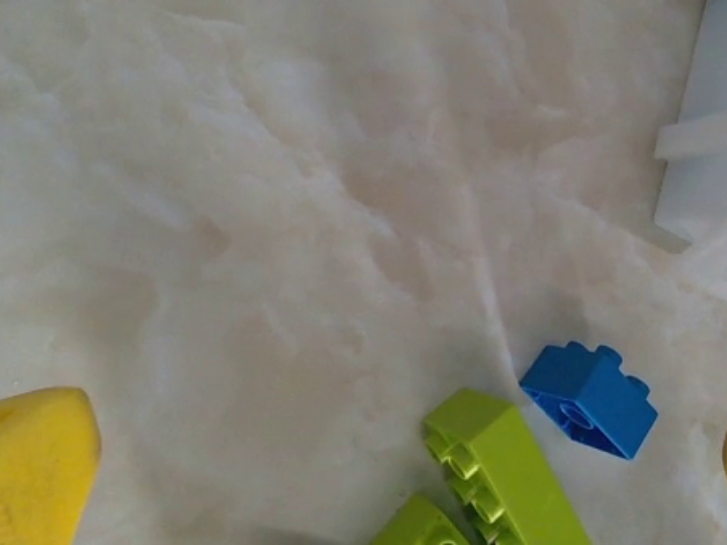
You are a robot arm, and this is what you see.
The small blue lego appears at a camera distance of 7.9 inches.
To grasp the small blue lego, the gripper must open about 1.7 inches.
